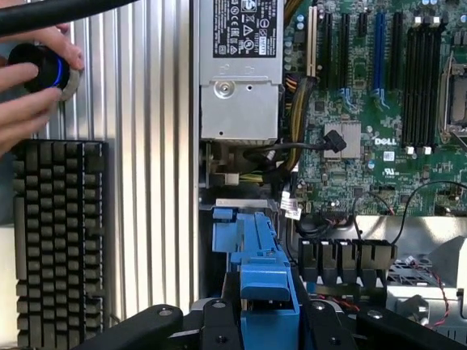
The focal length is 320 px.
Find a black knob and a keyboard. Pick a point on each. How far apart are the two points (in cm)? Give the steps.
Black knob: at (39, 66), depth ≈ 38.6 cm
Keyboard: at (60, 247), depth ≈ 42.3 cm
Gap in the image plane ≈ 22.9 cm
Depth gap = 42.3 − 38.6 = 3.7 cm
Total distance = √(gap in the image plane² + depth gap²) = √(22.9² + 3.7²) = 23.2 cm
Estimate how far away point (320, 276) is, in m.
0.341
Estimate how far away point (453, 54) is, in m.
0.380
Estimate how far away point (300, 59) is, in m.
0.391
